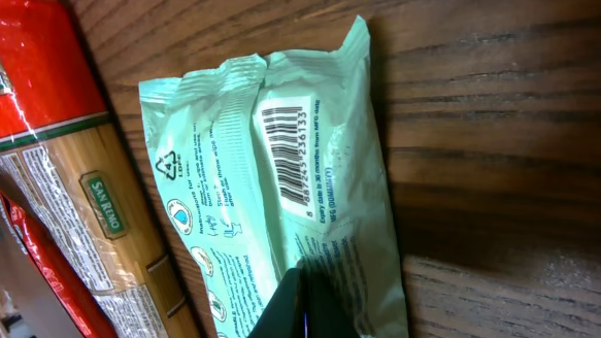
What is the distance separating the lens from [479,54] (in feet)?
0.21

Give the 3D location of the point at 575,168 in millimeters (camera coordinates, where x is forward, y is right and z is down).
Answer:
(63, 54, 0)

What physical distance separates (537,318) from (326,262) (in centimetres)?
5.3

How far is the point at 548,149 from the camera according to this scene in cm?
6.5

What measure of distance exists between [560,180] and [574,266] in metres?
0.02

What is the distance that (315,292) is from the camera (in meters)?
0.08

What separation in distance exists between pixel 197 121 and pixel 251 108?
0.071ft

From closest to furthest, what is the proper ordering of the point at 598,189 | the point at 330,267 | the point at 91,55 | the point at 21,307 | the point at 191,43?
the point at 598,189 → the point at 330,267 → the point at 191,43 → the point at 91,55 → the point at 21,307

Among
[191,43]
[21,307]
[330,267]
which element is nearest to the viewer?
[330,267]

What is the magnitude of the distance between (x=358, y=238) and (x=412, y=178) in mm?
21

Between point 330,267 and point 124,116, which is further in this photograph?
point 124,116

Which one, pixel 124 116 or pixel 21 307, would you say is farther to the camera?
pixel 21 307

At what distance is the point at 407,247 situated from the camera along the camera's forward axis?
0.09m

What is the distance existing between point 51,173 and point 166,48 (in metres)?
0.08

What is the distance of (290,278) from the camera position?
8.5cm

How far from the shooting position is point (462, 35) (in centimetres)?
6.6

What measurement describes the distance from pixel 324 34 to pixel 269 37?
18 millimetres

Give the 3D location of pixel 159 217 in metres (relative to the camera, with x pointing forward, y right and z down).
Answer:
(0.173, -0.072, 0.025)

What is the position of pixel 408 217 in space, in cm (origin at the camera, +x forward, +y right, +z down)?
(8.9, 2.9, 1.3)

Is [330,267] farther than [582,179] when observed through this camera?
Yes

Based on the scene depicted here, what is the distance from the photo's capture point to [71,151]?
0.15 metres

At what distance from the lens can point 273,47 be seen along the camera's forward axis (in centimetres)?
9.4

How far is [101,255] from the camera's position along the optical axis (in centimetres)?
16.0
